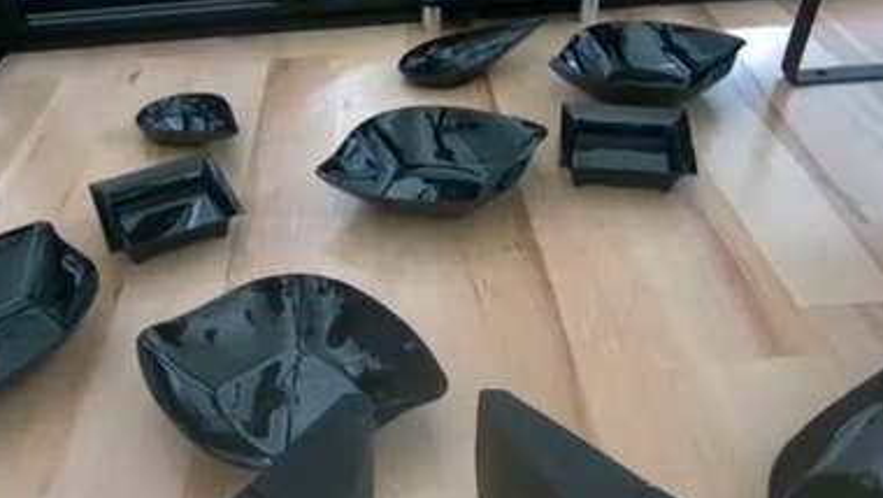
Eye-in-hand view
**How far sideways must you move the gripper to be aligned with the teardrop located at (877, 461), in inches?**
5.8 in right

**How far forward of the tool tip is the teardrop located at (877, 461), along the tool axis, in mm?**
99 mm

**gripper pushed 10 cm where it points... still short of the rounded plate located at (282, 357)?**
yep

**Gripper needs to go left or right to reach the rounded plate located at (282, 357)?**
left

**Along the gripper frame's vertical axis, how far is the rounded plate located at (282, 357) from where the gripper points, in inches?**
2.3 in down

